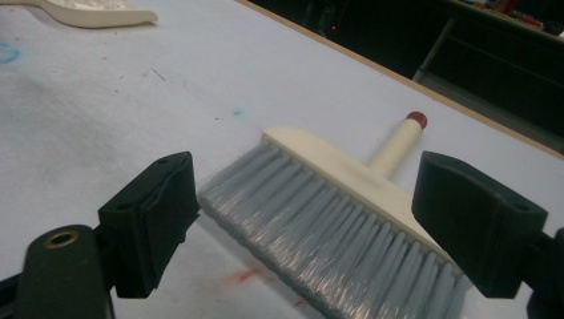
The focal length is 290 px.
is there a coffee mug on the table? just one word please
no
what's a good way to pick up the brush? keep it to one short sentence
grip it by the short cream handle, keeping clear of the soft bristles.
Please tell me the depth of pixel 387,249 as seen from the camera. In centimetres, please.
16
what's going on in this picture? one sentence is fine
a cream brush with grey bristles lies on a white, lightly stained table between two dark gripper jaws, with part of another cream object at the top left.
